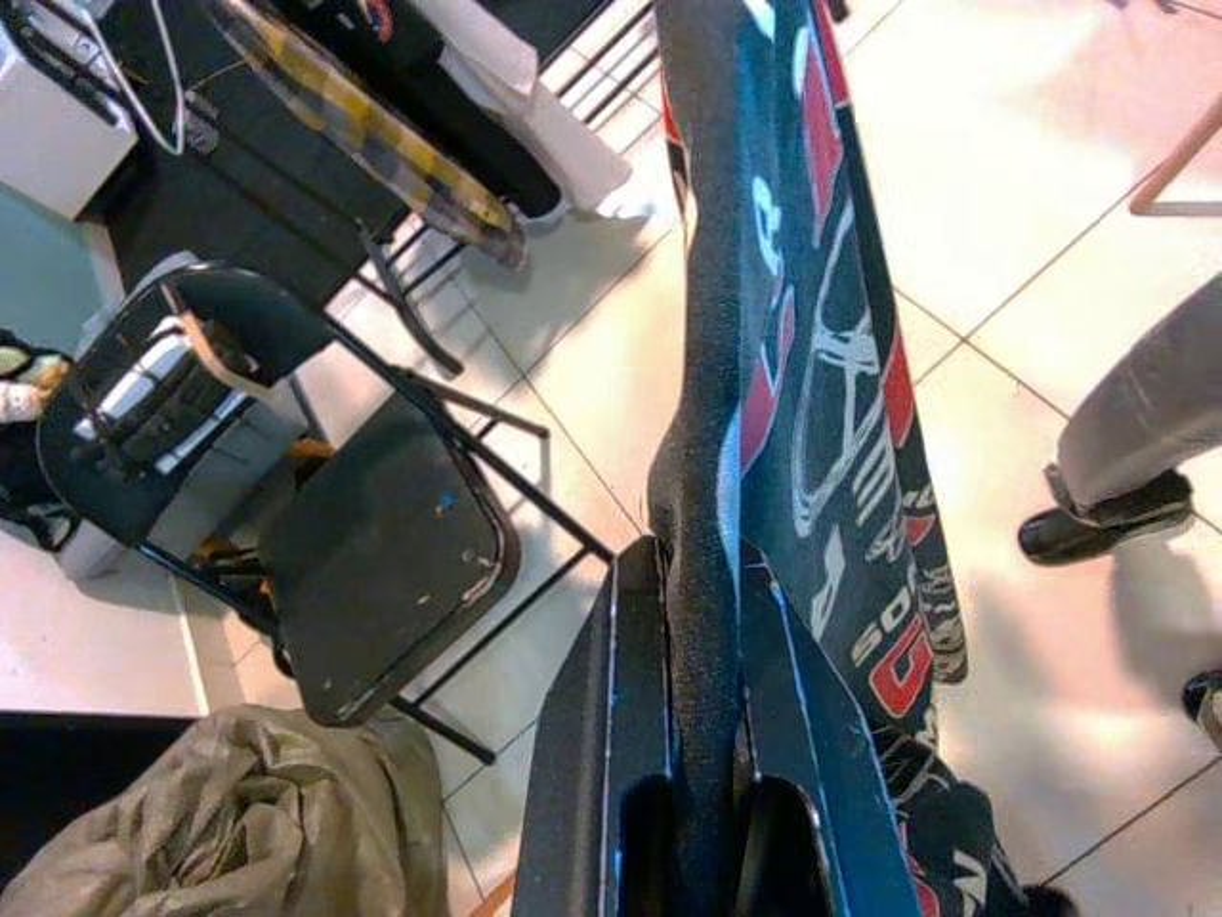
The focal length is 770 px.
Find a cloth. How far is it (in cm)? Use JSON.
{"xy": [298, 71], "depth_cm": 109.2}
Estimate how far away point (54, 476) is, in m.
0.891
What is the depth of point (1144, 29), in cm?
114.0
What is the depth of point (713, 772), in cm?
7.0
